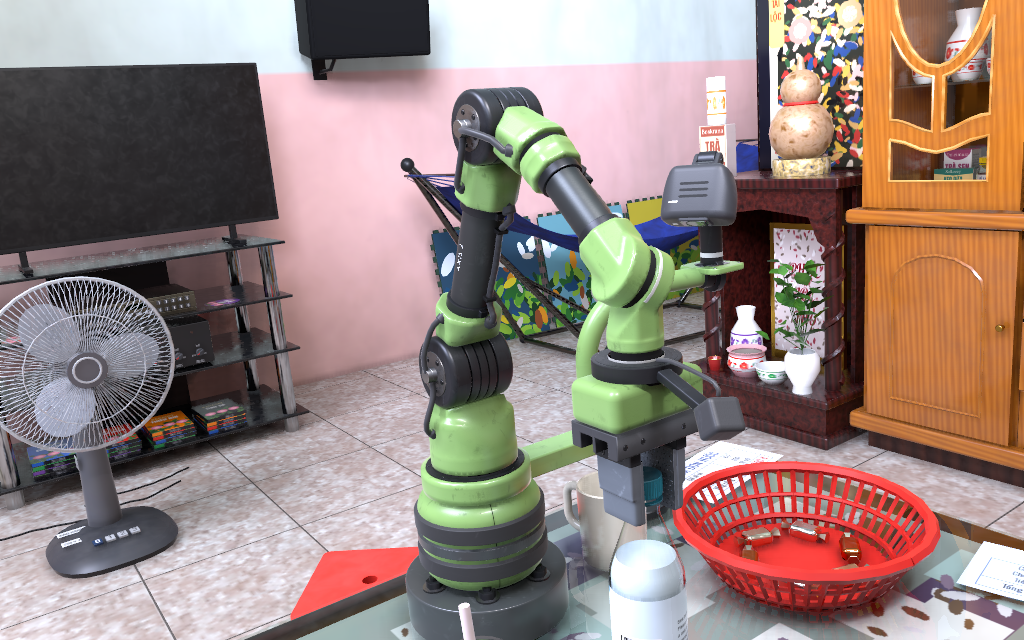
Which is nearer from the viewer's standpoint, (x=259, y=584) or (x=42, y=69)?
(x=259, y=584)

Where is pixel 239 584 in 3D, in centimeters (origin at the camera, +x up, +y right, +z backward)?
(-62.4, -64.3, -193.8)

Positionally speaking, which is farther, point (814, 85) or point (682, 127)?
point (682, 127)

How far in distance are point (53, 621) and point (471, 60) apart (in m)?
2.868

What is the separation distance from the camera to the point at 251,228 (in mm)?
3348

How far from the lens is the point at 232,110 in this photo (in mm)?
2877

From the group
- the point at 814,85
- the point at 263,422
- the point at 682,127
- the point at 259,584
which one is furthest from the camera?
the point at 682,127

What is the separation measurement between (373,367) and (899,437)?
2.253 meters

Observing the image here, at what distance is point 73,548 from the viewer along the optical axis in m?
2.105

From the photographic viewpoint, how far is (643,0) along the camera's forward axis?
438.7 cm

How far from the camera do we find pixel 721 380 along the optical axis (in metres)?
2.686

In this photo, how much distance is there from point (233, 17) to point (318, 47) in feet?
1.292

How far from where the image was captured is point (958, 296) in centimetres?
208.9

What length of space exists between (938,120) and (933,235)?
0.946 feet

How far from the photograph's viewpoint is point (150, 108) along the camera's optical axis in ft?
8.941

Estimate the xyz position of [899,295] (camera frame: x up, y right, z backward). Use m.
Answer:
(0.066, 1.047, -2.219)

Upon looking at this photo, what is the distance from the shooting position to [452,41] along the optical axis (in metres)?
3.763

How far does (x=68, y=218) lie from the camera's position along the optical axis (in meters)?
2.630

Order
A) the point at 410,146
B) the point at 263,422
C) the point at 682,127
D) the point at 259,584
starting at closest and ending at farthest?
the point at 259,584 → the point at 263,422 → the point at 410,146 → the point at 682,127

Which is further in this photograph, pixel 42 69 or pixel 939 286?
pixel 42 69

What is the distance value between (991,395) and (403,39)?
7.816 ft

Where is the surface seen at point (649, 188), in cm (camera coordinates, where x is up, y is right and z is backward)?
(73.6, 76.9, -459.3)

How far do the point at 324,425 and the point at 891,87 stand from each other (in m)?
2.135
